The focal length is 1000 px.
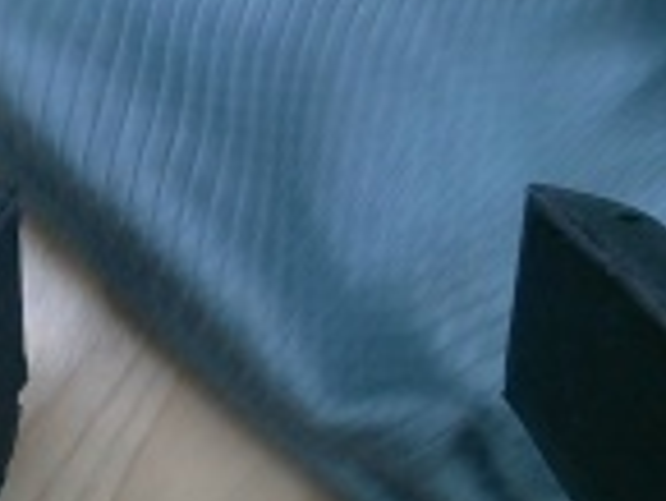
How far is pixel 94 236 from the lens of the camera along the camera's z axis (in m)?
0.118

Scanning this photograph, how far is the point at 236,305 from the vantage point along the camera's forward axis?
0.380 ft

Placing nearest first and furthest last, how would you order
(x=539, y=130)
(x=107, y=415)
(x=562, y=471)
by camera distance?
(x=562, y=471), (x=107, y=415), (x=539, y=130)

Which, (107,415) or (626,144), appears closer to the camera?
(107,415)

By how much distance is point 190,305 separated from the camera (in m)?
0.116

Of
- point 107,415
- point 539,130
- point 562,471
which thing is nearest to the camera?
point 562,471

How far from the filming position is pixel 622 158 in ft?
0.438

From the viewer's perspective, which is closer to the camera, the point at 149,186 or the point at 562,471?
the point at 562,471

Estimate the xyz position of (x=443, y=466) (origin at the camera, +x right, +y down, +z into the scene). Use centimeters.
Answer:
(1.1, 2.3, 11.0)

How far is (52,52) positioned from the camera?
0.399 ft

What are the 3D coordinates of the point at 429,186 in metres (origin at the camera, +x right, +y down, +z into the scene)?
(0.011, -0.008, 0.121)

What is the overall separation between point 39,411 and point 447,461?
0.045 meters

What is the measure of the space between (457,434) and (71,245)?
0.050m

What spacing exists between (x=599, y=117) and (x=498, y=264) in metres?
0.035

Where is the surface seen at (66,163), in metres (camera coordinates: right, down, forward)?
(-0.032, -0.010, 0.117)

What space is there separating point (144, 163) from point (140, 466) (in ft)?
0.118

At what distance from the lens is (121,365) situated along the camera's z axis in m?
0.115

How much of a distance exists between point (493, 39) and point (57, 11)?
0.063m

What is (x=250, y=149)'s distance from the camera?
0.115 m

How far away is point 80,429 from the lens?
4.34 inches

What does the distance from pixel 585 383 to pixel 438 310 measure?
0.082 feet

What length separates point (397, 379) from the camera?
0.104m
